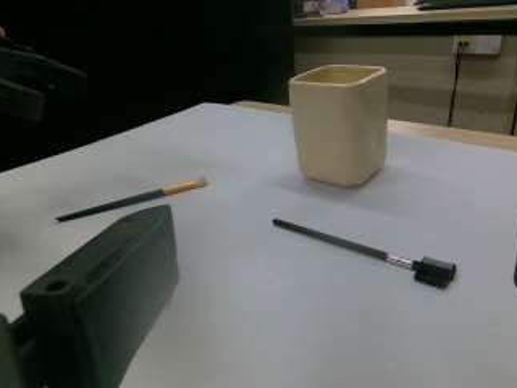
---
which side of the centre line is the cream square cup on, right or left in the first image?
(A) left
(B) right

(B)

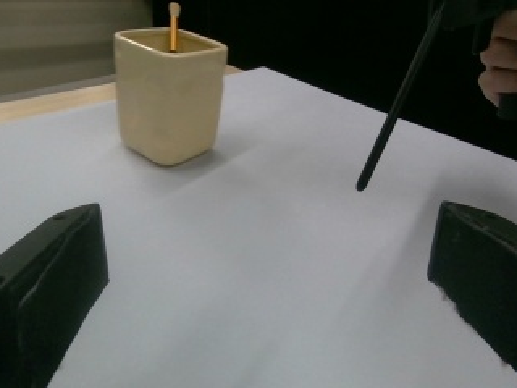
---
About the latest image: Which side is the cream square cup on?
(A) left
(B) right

(A)

